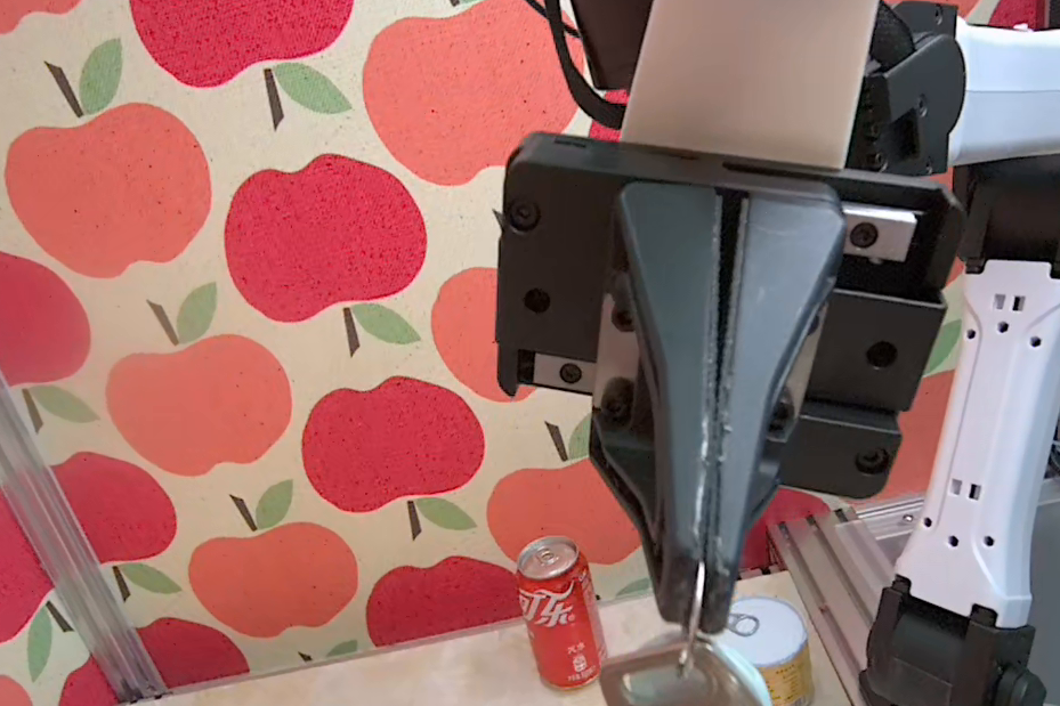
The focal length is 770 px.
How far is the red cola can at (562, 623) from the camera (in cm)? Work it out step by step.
Physical size ≈ 12.9 cm
Edges: (545, 537), (576, 689)
Apparent size = √((576 − 545)² + (689 − 537)²) = 155 px
Distance = focal length × physical size ÷ apparent size = 770 × 12.9 ÷ 155 = 64.1 cm
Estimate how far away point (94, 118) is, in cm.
67.3
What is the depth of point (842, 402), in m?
0.170
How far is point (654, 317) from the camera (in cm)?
12.9
